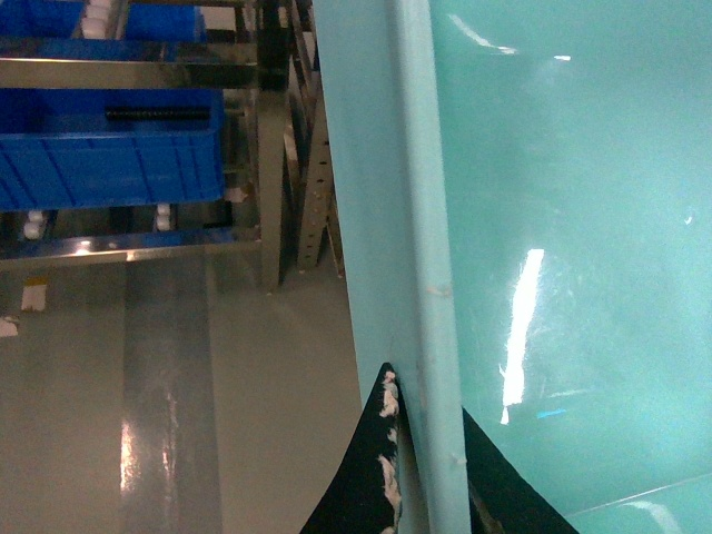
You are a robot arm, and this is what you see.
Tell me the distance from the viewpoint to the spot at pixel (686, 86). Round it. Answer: 18 cm
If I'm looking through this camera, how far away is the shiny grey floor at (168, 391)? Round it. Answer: 95 cm
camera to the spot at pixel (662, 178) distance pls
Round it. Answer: 18 cm
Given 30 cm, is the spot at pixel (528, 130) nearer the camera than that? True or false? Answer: True
